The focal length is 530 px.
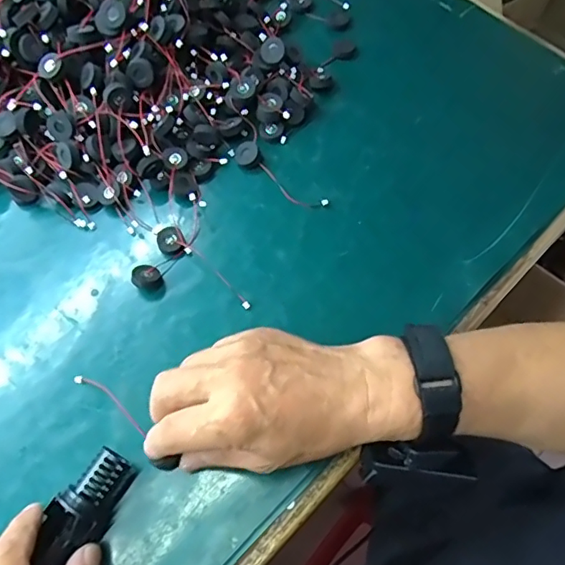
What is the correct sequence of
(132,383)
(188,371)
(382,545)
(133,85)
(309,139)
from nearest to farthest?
(188,371) → (132,383) → (133,85) → (309,139) → (382,545)

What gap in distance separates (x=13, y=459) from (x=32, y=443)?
0.047 feet

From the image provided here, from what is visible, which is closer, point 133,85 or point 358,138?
point 133,85

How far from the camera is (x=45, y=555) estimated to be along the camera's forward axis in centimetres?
30.7

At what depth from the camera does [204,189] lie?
43.4cm

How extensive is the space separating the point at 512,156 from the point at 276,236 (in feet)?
0.726

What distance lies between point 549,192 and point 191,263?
30.0 cm

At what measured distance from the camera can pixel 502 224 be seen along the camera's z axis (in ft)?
1.404

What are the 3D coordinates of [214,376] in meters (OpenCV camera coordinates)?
(-0.039, 0.054, 0.305)

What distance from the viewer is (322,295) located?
0.407m

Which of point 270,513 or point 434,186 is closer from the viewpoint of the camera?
point 270,513

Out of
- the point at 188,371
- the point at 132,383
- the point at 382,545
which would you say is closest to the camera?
the point at 188,371

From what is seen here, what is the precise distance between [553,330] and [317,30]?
359 mm

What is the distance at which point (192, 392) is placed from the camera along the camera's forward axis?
1.016ft

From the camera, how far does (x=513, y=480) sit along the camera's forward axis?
44.9 cm

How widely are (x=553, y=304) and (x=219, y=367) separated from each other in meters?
0.754

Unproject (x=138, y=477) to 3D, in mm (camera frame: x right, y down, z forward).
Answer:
(-95, 128, 349)

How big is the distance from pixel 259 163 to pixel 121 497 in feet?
0.896

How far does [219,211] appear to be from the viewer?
0.429 m

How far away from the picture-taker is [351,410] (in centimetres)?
30.4

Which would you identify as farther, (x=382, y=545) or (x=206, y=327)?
(x=382, y=545)

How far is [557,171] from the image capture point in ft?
1.478

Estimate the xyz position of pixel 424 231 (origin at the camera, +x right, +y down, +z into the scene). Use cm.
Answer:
(11.5, -4.1, 42.7)
